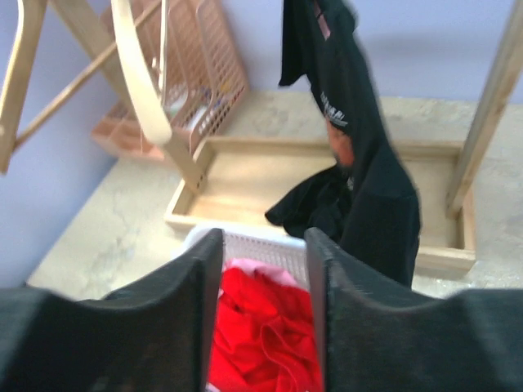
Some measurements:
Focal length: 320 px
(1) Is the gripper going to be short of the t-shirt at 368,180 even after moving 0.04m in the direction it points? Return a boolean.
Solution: True
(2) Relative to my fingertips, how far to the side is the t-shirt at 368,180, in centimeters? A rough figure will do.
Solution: Just about 7cm right.
